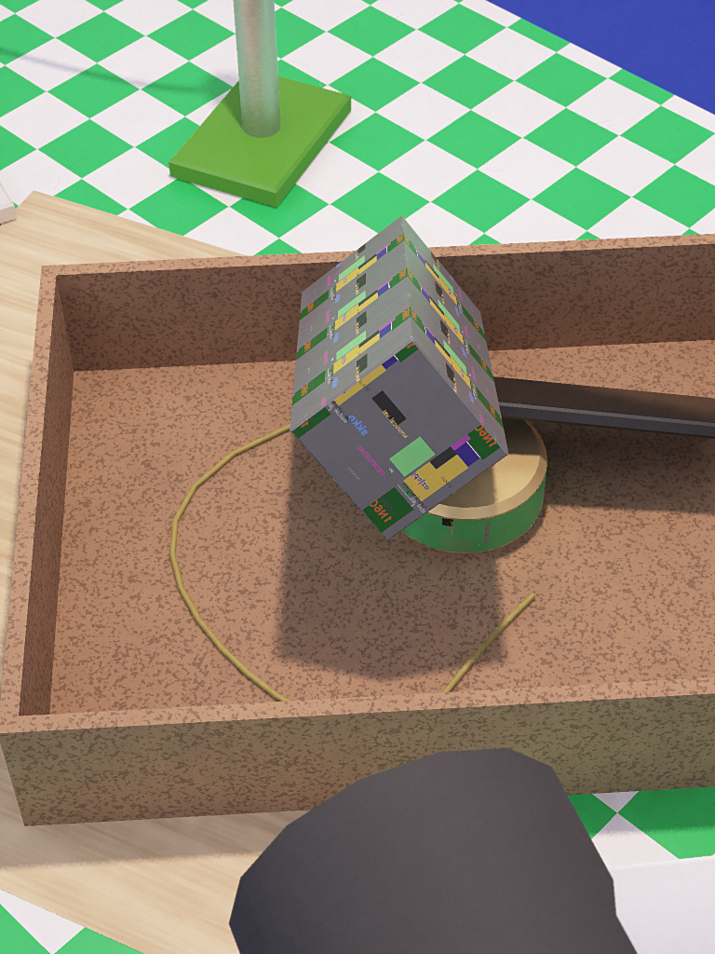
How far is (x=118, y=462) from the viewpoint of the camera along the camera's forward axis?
942mm

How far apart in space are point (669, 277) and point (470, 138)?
0.742 feet

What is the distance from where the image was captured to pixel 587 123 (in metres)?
1.144

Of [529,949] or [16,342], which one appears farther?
[16,342]

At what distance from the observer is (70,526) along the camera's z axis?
91.2cm

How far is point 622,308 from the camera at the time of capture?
979 mm

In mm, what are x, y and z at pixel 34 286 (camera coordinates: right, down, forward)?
(-192, -113, 1043)

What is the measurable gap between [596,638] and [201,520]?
0.214 metres

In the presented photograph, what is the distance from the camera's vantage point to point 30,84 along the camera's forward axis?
118.1 cm

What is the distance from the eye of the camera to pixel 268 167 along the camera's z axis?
1.093 m

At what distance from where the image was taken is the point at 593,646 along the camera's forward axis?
2.810 feet

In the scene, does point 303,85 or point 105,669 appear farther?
point 303,85

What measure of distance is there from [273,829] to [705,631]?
0.773 feet

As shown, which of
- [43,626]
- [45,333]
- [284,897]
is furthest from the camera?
[45,333]

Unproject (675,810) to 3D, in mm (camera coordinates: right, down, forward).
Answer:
(145, 152, 798)

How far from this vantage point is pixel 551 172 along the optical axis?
111.0 centimetres

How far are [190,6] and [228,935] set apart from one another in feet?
2.367
